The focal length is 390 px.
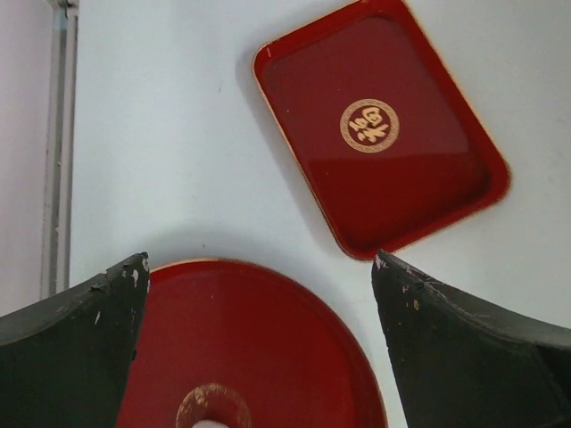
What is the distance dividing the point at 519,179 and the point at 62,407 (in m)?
0.40

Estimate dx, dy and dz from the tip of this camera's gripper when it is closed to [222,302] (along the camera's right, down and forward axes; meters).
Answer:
(-0.050, 0.065, 0.213)

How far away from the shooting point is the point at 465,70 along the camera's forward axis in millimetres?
390

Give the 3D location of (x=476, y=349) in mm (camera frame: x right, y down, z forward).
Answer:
(38, 27, 78)

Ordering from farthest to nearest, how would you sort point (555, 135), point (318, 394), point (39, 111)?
point (39, 111) → point (555, 135) → point (318, 394)

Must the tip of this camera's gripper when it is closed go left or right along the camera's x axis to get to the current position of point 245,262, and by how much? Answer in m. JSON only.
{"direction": "left", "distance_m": 0.027}

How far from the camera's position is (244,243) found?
374 millimetres

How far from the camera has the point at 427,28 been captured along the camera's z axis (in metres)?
0.40

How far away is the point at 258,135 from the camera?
1.286 ft

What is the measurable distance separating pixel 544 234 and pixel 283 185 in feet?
0.80

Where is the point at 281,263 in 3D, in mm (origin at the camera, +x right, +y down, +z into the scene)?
(-5, 47, 368)

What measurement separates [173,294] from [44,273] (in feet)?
0.49

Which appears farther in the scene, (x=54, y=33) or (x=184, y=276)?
(x=54, y=33)

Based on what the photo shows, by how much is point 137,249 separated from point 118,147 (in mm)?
113

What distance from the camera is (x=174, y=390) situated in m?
0.35

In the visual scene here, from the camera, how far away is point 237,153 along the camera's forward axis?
15.36 inches

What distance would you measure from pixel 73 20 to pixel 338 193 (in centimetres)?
37.8

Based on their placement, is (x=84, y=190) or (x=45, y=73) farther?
(x=45, y=73)

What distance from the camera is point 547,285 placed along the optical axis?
1.151 feet

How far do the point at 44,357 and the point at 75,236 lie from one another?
35.5cm

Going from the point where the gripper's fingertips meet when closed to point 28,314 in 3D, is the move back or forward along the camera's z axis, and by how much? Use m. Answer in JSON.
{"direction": "back", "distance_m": 0.065}

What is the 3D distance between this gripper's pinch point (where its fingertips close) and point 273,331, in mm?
224

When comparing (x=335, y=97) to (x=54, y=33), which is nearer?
(x=335, y=97)

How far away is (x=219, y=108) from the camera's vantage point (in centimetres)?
40.0

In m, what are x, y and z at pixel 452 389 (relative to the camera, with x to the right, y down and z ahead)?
(0.037, 0.039, 0.087)

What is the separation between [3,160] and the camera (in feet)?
1.25

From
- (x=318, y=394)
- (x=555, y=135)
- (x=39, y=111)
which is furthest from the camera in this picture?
(x=39, y=111)
